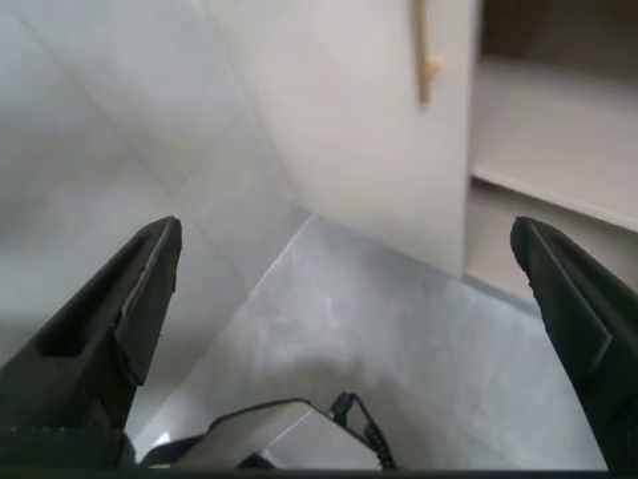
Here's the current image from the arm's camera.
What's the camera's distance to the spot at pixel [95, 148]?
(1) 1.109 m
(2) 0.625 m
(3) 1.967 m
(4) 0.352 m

(2) 0.625 m

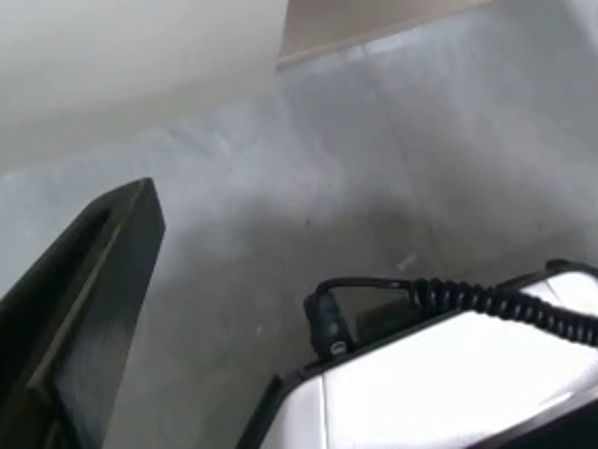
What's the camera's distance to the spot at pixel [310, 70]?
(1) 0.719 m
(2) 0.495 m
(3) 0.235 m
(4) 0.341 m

(1) 0.719 m

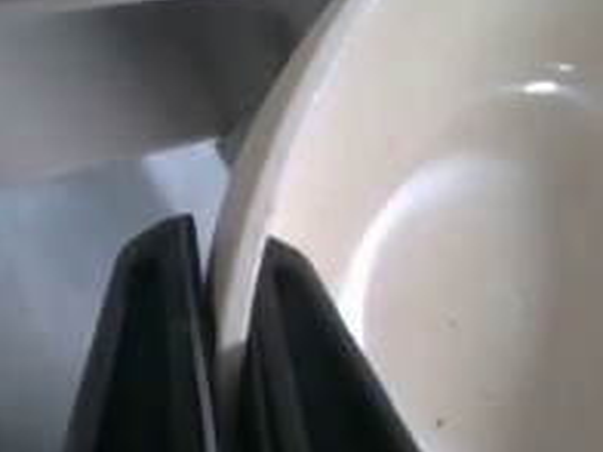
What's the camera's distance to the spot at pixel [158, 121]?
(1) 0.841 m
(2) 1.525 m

(1) 0.841 m

